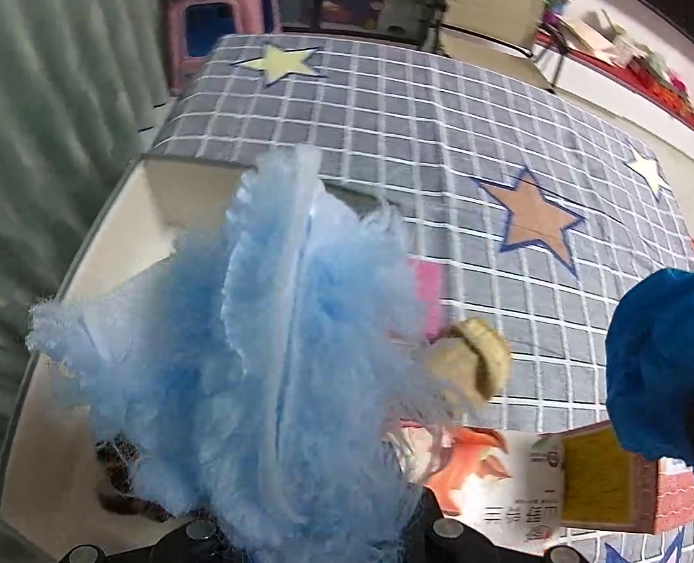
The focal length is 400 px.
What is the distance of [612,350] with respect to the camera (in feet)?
0.403

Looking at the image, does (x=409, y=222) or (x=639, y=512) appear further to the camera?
(x=409, y=222)

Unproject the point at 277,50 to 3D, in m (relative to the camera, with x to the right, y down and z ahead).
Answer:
(-0.092, -0.342, 0.499)

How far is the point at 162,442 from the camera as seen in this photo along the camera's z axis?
0.069 m

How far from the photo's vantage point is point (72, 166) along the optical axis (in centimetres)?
72.1

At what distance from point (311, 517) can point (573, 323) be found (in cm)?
38.0

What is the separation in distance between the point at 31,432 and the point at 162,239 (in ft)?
0.679

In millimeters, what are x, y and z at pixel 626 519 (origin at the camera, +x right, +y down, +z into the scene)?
(175, 131, 162)

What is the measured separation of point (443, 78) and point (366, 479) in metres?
0.575

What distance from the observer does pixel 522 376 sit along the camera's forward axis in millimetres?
324

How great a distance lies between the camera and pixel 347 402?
0.240ft

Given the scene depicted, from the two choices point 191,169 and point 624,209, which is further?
point 624,209

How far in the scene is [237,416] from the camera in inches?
2.57

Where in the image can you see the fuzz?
(257, 380)

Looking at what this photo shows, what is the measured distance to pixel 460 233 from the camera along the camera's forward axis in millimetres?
386

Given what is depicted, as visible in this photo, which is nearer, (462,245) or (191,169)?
(191,169)

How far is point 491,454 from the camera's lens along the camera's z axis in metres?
0.227

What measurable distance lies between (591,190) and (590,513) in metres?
0.425
